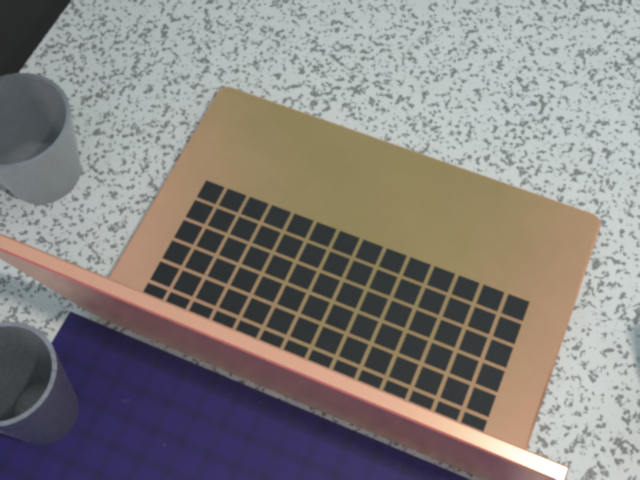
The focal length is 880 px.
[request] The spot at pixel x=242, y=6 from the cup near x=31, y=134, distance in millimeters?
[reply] ~218 mm.
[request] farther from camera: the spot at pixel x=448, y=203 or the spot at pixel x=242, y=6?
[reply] The spot at pixel x=242, y=6.
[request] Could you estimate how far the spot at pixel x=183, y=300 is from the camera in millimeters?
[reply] ~641 mm.
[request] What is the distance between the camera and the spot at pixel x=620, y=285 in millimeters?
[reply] ~652 mm.
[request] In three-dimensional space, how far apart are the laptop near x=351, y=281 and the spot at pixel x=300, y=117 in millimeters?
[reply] ~151 mm.
